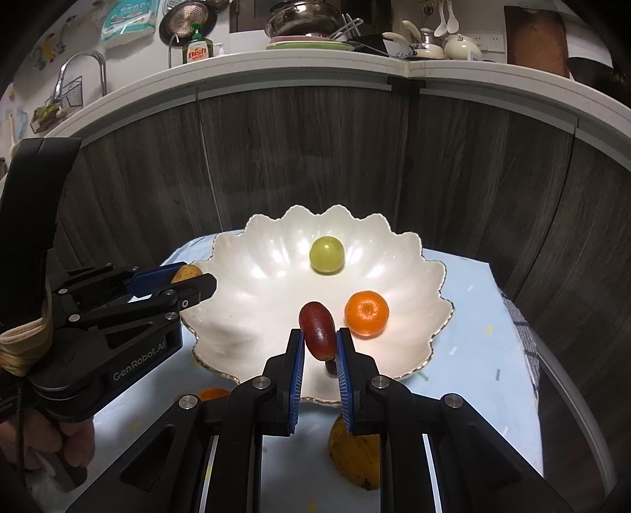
What's nearer the camera in this picture, the spot at pixel (283, 307) or the spot at pixel (439, 207)?
spot at pixel (283, 307)
What is the distance between the camera and the spot at pixel (342, 299), in mm? A rough figure will do. Number only.
295
In terms of distance to the camera, which is greater: the spot at pixel (190, 377) or the spot at pixel (491, 134)?
spot at pixel (491, 134)
How far is it from the spot at pixel (491, 134) over to the spot at pixel (283, 307), in mm? A rough figure will do. Number only.
417
Between the spot at pixel (342, 299) and the spot at pixel (445, 294), what's the distance, in mm? A rough figure will do. Number only.
144
Is the spot at pixel (218, 251) less than 130 mm from the camera? Write 1 for yes and 0 for no.
0
distance camera the spot at pixel (445, 294)
(Unit: mm) A rough figure will do. Number only.
298
Estimate how far the spot at pixel (190, 377) lies from the spot at pixel (218, 251) in the physical scene. (Unit: mm) A rough figure will do. Number only.
156
